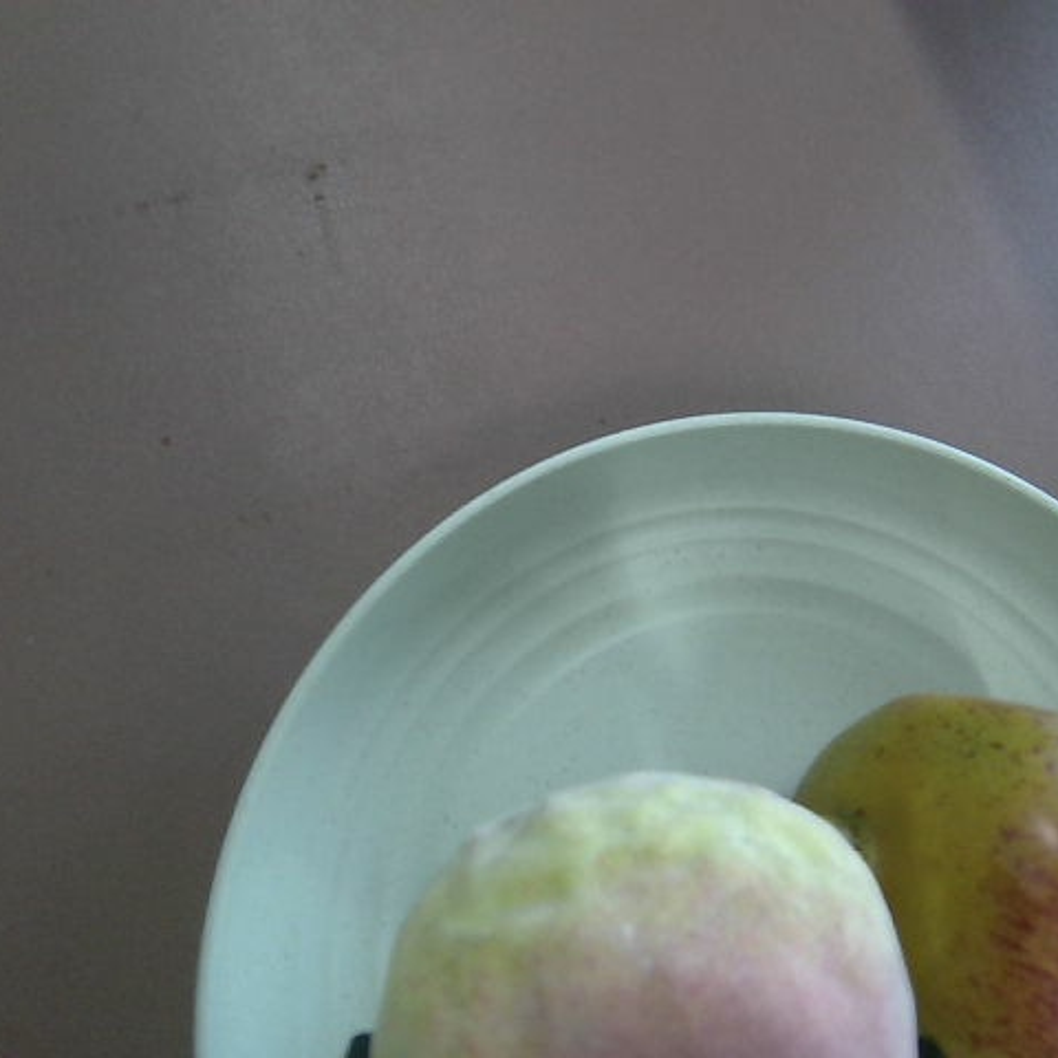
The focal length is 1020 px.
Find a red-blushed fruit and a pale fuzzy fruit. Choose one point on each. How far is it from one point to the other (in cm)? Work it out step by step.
Red-blushed fruit: at (1056, 880), depth: about 15.7 cm
Pale fuzzy fruit: at (651, 924), depth: about 13.0 cm
Difference across the image: about 6.5 cm
Depth difference = 15.7 - 13.0 = 2.7 cm
Straight-line distance = sqrt(difference across the image^2 + depth difference^2) = sqrt(6.5^2 + 2.7^2) = 7.0 cm
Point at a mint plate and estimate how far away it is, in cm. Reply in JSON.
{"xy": [508, 728], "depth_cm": 21.8}
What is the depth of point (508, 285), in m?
0.248
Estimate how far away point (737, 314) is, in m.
0.255
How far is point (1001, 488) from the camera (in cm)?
22.4
